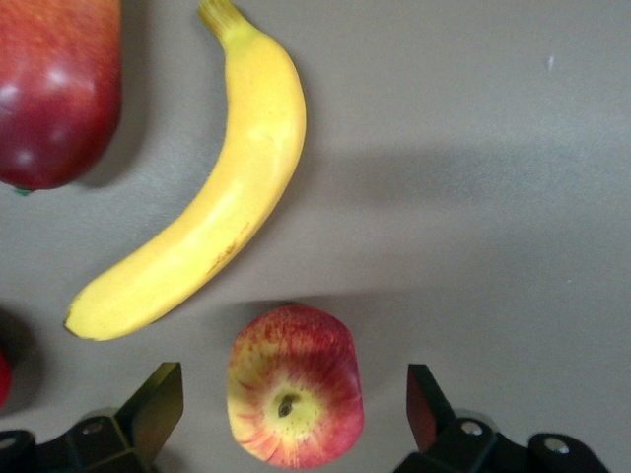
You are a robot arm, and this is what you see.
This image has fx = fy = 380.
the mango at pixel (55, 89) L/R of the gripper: left
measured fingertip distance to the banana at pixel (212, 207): 8.8 centimetres
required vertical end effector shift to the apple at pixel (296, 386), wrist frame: down by 0.1 centimetres
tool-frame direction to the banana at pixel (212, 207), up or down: up
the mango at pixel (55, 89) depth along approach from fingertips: 0.5 centimetres
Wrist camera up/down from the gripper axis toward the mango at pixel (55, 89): up
